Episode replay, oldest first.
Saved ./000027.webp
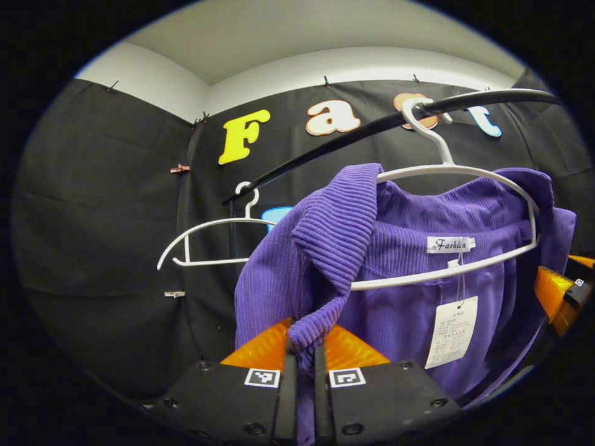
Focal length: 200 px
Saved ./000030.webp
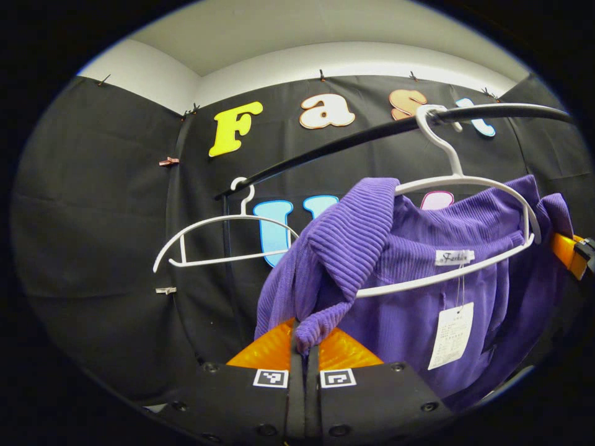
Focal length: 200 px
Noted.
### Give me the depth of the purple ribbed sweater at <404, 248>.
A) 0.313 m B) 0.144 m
B

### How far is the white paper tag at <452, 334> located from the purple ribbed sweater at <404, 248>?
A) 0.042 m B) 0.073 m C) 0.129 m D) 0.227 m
C

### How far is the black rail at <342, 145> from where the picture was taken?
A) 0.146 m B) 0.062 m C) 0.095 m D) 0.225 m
D

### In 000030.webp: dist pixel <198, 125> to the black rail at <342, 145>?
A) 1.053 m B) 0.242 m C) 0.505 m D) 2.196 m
A

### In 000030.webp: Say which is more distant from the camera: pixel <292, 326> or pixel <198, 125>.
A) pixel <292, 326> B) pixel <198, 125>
B

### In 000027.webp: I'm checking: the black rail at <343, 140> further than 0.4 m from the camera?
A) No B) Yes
A

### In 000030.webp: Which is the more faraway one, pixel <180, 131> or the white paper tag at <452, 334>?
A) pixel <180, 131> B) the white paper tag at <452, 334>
A

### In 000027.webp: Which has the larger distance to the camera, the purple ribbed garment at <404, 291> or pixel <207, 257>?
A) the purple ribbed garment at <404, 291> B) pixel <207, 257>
B

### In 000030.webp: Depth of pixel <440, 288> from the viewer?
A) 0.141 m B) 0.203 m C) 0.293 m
A

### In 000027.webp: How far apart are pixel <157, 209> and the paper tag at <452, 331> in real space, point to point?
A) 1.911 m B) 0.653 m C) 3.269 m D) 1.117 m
D

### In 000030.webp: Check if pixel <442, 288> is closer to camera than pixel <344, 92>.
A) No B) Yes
B

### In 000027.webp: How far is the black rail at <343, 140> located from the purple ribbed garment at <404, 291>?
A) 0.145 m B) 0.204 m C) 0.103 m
B

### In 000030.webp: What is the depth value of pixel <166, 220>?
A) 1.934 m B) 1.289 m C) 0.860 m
C

